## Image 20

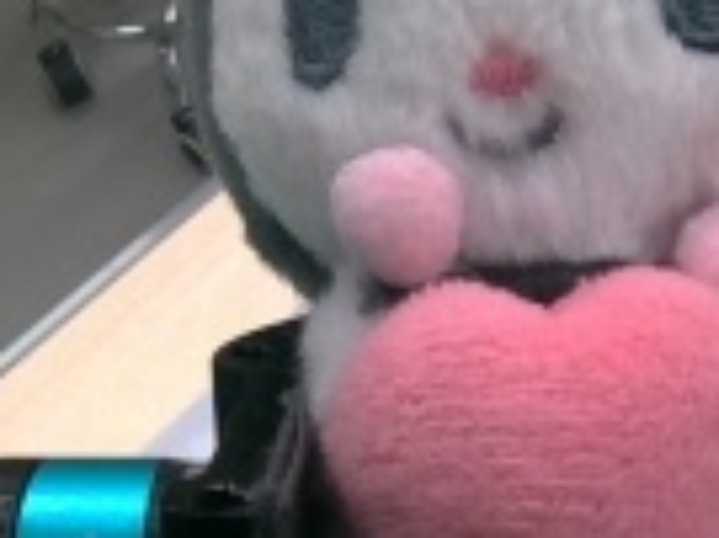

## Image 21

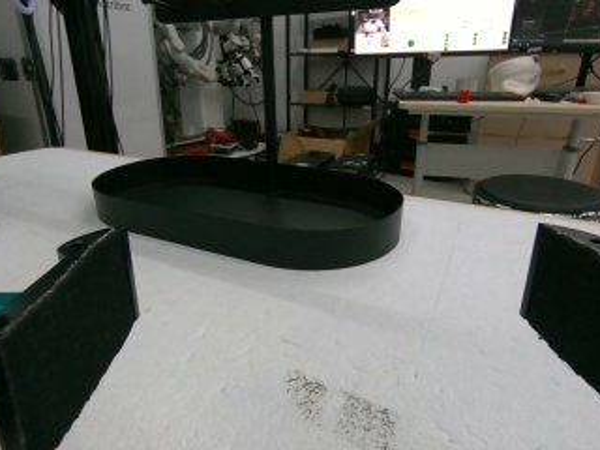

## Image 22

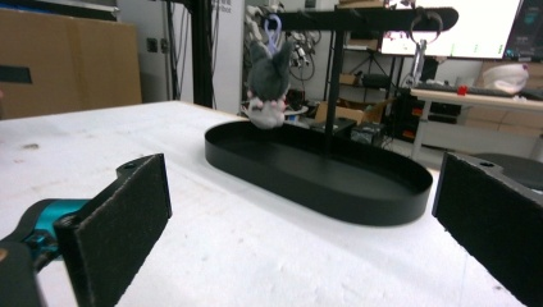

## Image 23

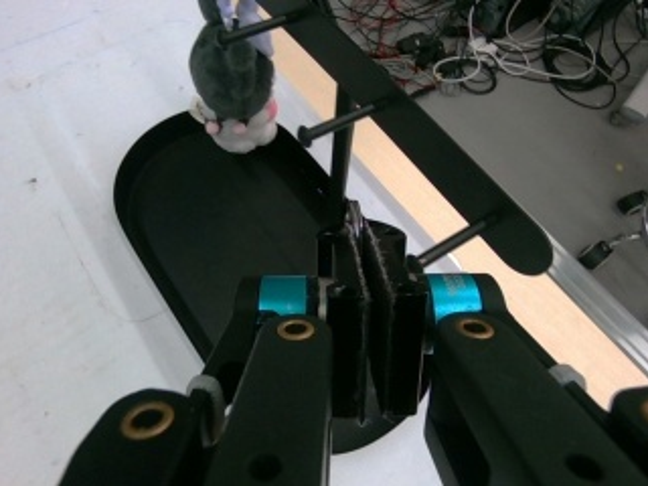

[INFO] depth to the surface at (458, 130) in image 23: 1268 millimetres
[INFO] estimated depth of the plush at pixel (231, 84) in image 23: 260 millimetres
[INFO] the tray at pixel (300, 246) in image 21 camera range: 275 millimetres
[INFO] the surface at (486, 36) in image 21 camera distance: 1532 millimetres
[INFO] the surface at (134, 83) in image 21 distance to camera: 2350 millimetres
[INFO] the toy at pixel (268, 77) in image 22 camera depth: 382 millimetres
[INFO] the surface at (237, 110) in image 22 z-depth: 2759 millimetres
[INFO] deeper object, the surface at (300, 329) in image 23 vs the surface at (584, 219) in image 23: the surface at (584, 219) in image 23
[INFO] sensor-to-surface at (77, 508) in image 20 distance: 84 millimetres
